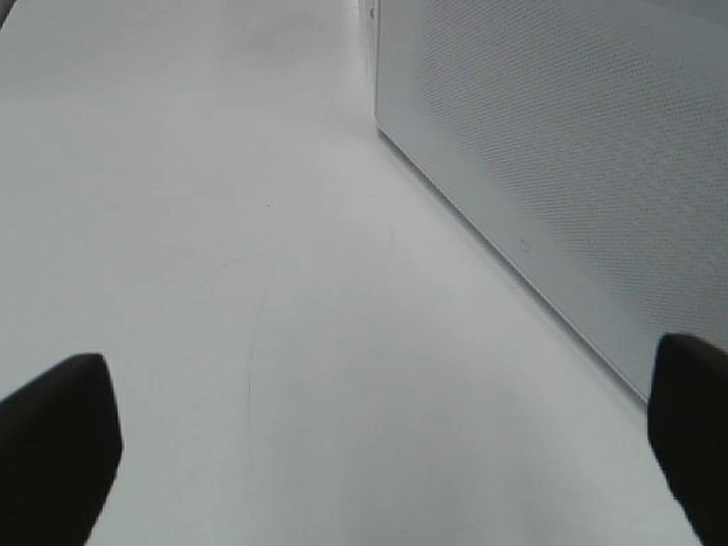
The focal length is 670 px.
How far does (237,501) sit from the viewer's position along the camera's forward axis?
36.6cm

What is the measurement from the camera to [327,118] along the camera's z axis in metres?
0.560

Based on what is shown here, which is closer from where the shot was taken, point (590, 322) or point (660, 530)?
point (660, 530)

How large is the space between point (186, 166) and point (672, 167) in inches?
14.06

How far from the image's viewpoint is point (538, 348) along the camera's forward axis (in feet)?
1.388

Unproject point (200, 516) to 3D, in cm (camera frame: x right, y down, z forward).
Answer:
(-8.4, 12.6, 36.1)

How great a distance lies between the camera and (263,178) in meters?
0.516

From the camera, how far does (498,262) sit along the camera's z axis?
466 millimetres

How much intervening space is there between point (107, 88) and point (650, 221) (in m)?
0.462

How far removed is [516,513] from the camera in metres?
0.362

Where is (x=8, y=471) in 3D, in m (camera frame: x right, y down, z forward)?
(-0.046, 0.026, 0.092)

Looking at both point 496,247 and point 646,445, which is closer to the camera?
point 646,445

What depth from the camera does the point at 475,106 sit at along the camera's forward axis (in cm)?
40.9

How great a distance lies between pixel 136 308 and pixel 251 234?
9.1cm

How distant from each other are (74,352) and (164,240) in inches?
3.83

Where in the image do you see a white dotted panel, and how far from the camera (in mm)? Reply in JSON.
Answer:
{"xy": [608, 177], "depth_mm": 336}

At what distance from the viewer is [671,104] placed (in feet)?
0.930

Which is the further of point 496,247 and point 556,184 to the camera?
point 496,247
